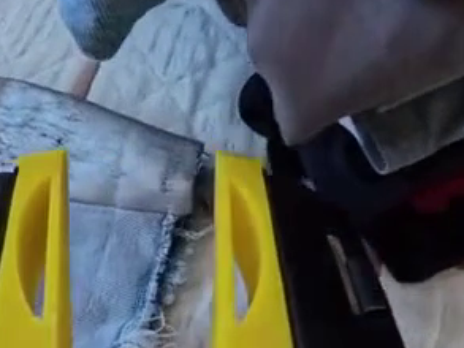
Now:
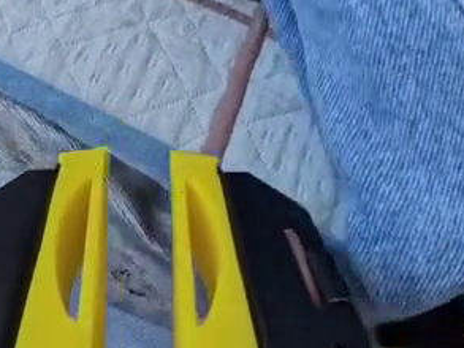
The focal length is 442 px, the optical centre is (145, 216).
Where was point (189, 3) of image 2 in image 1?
out of view
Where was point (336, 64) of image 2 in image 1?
out of view
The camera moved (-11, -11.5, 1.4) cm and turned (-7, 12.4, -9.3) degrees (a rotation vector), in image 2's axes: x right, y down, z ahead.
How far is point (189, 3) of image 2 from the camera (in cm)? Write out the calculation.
In image 1: out of view, so can't triangulate
Depth by eye ≈ 27.9 cm
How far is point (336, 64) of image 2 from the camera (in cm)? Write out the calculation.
In image 1: out of view, so can't triangulate
Depth by eye ≈ 12.3 cm
